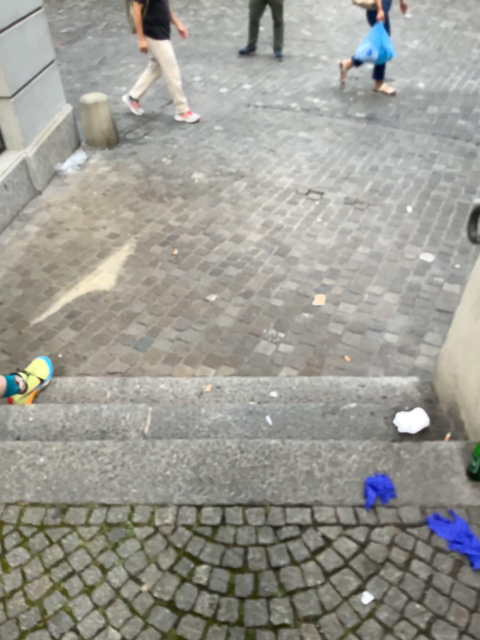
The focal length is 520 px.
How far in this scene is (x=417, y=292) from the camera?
317 cm

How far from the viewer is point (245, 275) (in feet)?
10.9

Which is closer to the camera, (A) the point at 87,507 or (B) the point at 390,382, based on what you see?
(A) the point at 87,507

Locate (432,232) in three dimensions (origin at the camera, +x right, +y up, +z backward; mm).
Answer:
(1375, 573, -3717)

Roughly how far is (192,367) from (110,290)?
881 millimetres

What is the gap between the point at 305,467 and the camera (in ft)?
5.61

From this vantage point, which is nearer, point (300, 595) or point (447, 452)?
point (300, 595)

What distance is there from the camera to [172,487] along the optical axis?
1655 mm

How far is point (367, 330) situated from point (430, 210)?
157cm

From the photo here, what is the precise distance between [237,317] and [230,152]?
246 centimetres

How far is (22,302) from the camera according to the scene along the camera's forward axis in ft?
10.3

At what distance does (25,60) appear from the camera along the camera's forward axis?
411 centimetres

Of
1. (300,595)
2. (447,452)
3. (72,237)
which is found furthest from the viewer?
(72,237)

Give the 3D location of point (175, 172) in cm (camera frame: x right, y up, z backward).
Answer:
(-57, 124, -463)

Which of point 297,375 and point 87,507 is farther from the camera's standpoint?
point 297,375

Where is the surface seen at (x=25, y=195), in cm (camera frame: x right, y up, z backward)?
(-167, 92, -409)

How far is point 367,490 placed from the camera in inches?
63.9

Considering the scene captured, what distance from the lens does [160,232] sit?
3775 mm

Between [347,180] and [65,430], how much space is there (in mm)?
3295

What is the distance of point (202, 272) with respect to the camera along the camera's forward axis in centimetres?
336

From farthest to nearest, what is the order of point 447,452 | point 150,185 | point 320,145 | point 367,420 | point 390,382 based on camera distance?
point 320,145 → point 150,185 → point 390,382 → point 367,420 → point 447,452

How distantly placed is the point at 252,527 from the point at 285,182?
3.35 metres

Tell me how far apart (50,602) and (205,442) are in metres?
0.67
